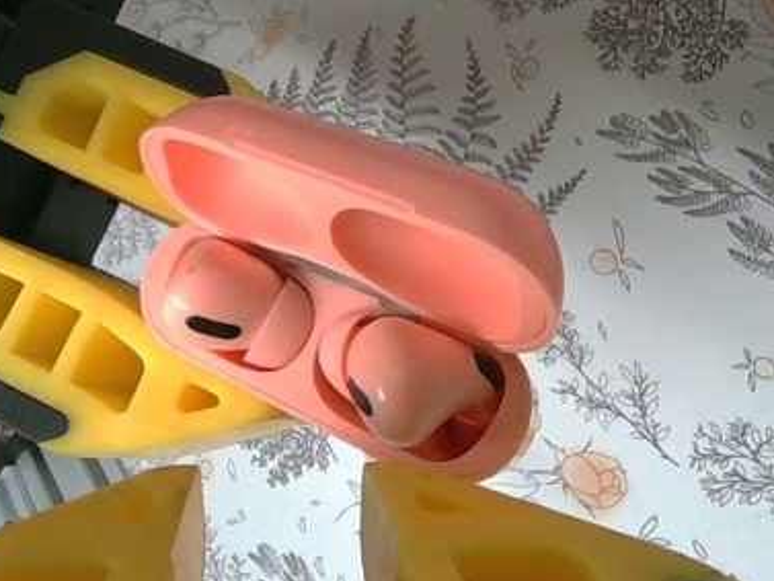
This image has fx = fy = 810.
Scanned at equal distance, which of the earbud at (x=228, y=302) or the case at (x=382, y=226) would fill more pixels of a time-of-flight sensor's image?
The case
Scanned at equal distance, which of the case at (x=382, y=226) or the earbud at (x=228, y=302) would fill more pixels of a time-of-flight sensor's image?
The case
